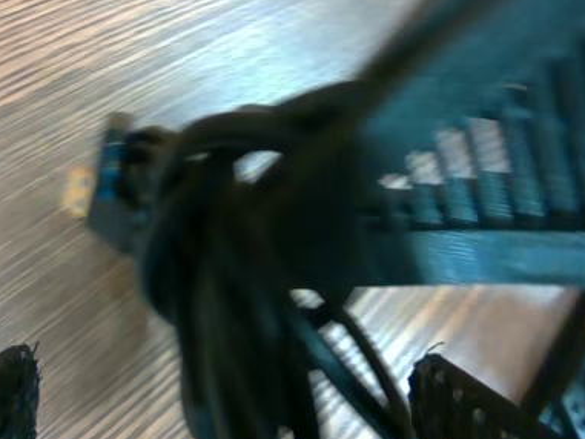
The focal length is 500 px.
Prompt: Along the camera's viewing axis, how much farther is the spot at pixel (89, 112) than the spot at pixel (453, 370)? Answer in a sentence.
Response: It's 0.116m deeper.

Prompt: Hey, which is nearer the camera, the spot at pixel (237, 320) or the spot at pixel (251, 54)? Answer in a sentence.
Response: That's the spot at pixel (237, 320).

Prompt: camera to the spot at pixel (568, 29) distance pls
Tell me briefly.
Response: About 0.065m from the camera.

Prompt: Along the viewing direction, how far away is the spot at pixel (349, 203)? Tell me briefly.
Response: Depth: 0.078m.

